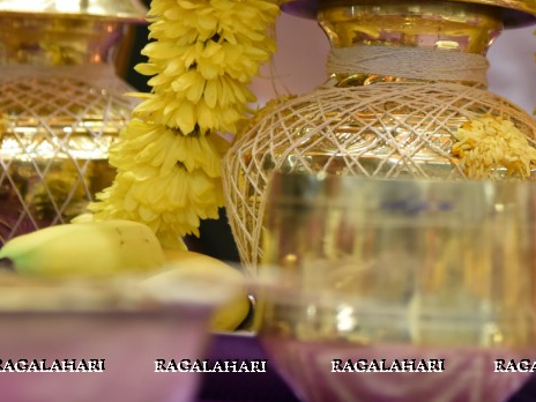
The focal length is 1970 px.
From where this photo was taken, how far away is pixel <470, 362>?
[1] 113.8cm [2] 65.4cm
2

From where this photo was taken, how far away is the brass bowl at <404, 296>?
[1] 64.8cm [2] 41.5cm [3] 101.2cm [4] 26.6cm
1

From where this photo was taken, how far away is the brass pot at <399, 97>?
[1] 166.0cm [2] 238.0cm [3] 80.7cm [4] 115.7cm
3

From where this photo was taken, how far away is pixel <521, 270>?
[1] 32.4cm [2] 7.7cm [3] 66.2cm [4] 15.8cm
3

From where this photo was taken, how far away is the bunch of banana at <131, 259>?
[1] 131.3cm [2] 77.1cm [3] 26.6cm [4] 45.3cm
2

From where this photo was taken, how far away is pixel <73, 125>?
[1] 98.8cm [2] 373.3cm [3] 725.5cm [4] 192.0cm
1

